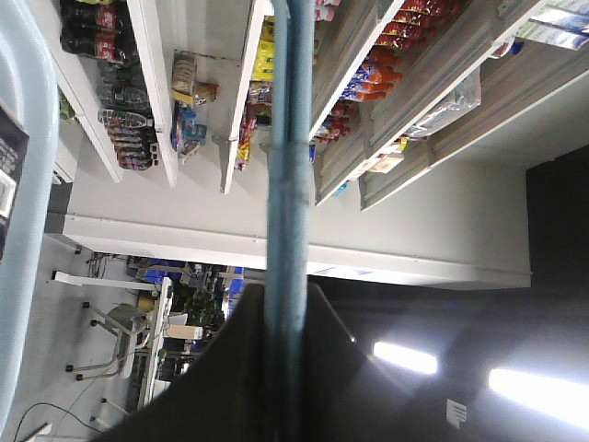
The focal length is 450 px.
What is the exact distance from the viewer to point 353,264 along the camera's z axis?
2.922 meters

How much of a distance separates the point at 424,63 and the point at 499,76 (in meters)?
0.285

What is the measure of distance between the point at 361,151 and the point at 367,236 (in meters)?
1.032

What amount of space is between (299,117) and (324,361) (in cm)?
4.6

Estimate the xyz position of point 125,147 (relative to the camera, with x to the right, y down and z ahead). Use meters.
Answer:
(-0.789, -0.265, 2.282)

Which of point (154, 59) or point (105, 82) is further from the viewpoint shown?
point (105, 82)

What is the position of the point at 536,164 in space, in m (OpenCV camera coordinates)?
(1.750, -0.255, 3.194)

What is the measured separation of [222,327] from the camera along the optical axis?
0.093 meters

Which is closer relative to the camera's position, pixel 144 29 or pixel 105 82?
pixel 144 29

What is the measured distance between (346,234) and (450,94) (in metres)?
1.627

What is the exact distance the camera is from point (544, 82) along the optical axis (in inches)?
53.88

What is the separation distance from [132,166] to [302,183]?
2.496 meters

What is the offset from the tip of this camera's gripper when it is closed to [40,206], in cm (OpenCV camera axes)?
(-11.9, -2.7, 10.4)

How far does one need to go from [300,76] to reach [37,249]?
0.193 metres

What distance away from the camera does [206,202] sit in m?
2.831

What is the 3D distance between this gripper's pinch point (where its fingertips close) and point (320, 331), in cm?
3.0

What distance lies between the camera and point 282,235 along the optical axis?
9.0cm

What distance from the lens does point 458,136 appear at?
179.5 centimetres

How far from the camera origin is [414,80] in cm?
157.9

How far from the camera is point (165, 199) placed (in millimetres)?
2791

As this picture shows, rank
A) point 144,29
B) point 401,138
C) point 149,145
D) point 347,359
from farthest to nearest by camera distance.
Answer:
point 149,145 > point 401,138 > point 144,29 > point 347,359

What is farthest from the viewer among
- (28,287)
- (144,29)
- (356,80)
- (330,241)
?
(330,241)

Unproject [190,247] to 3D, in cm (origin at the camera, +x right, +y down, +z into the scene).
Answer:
(-56.1, 27.9, 275.4)

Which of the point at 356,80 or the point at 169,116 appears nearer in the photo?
the point at 356,80

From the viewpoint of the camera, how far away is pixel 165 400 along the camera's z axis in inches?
2.70

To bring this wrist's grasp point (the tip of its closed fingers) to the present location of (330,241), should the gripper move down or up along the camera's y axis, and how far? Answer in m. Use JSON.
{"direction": "down", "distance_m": 0.230}

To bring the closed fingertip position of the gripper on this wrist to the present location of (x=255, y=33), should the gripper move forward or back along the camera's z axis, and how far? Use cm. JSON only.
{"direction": "forward", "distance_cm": 103.4}
